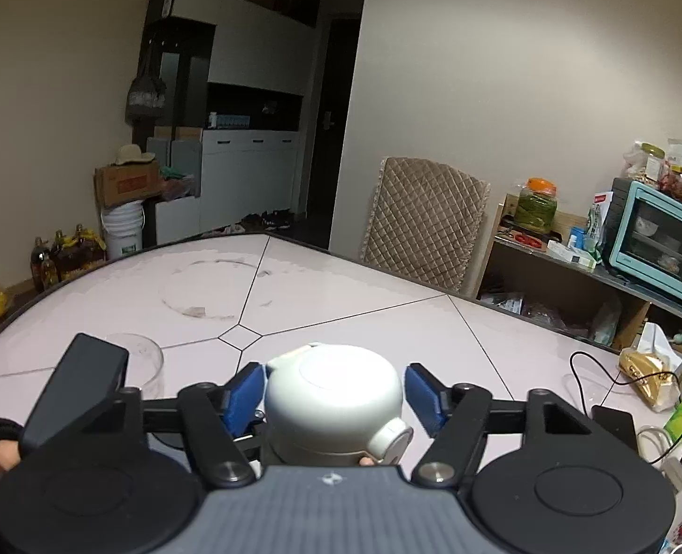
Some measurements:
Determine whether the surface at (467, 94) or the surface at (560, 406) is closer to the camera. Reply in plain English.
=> It's the surface at (560, 406).
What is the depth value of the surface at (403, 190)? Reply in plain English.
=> Somewhere near 1.308 metres.
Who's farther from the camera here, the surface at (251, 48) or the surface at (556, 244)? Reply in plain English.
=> The surface at (251, 48) is farther.
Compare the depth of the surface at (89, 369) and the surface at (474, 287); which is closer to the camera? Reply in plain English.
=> That would be the surface at (89, 369).
